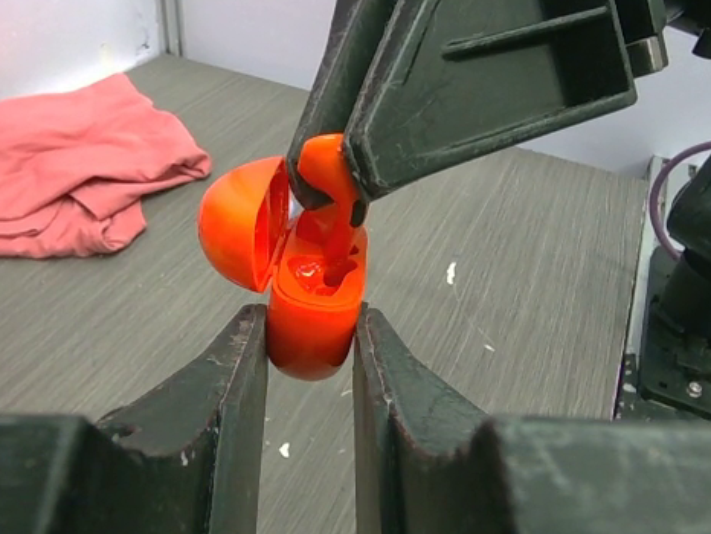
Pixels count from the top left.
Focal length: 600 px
* **depth to point (x=556, y=122):** 6 inches
* **camera range to point (x=153, y=421):** 3 inches
* **3D dist point (x=98, y=307) to point (x=153, y=421):** 17 inches
